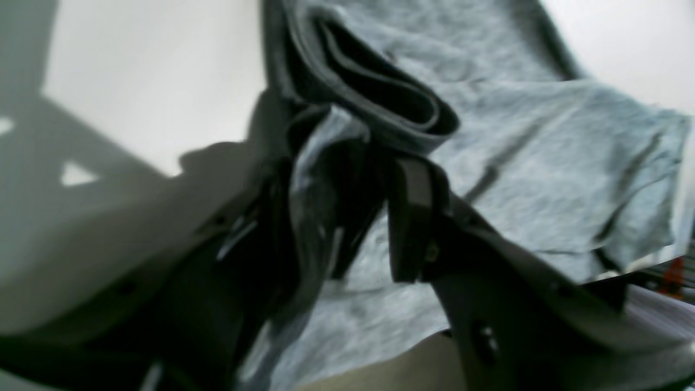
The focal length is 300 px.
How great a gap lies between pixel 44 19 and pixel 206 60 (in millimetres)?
38

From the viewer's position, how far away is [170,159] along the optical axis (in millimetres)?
96

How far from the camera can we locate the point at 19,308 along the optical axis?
0.271 feet

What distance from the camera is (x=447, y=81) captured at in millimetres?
149

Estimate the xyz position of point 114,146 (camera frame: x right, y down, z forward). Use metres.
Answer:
(-0.071, -0.016, 0.087)

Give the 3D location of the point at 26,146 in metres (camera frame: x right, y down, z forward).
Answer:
(-0.086, -0.014, 0.076)

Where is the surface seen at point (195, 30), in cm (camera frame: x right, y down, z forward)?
(-5.0, -5.3, 9.3)

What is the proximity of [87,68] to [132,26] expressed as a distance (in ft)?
0.06

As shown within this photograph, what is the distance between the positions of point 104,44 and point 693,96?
0.53 metres

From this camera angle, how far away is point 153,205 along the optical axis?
0.314 ft

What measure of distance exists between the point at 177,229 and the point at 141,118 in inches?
1.46

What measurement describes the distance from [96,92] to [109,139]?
1.3cm

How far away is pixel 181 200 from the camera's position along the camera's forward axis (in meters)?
0.10

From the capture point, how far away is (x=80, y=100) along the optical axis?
0.08 m

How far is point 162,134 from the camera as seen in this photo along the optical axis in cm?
9.4

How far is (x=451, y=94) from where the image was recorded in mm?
151

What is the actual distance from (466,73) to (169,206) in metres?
0.15

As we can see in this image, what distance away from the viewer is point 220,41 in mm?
97
